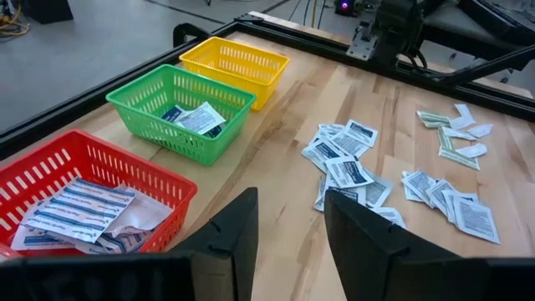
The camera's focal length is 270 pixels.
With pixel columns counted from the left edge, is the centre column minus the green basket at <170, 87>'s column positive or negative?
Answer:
Positive
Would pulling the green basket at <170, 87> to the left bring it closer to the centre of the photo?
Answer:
No
